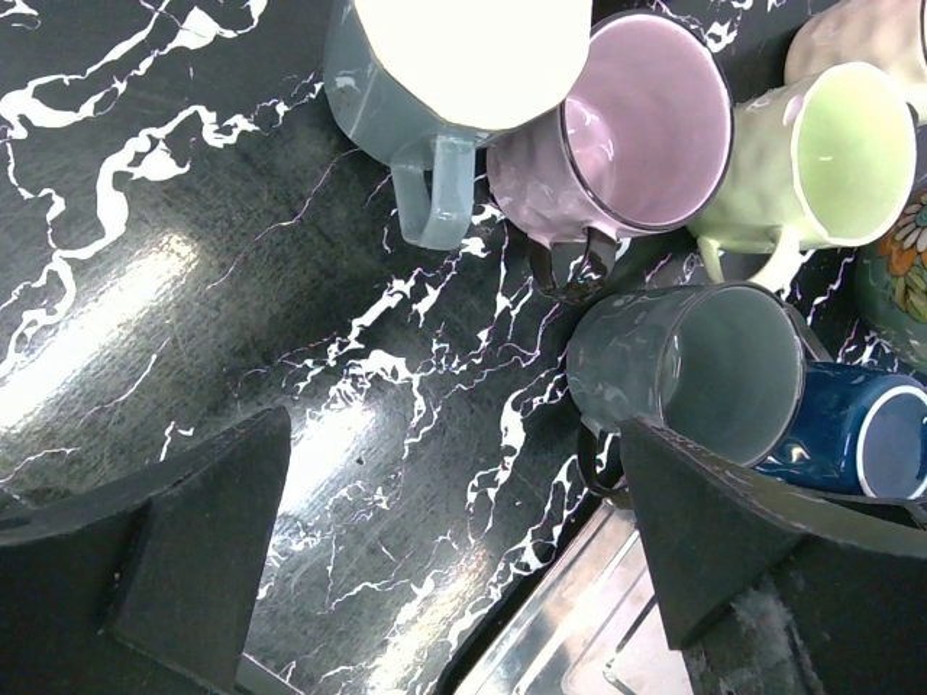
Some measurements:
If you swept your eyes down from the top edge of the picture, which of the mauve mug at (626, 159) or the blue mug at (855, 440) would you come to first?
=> the mauve mug
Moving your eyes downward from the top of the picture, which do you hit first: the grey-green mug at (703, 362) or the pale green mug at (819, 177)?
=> the pale green mug
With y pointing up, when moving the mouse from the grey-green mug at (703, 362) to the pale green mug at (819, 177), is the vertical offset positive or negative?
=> positive
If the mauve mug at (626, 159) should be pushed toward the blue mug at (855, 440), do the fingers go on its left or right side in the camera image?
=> left
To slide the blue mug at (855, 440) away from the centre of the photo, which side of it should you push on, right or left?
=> left
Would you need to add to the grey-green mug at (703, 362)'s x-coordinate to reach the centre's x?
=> no
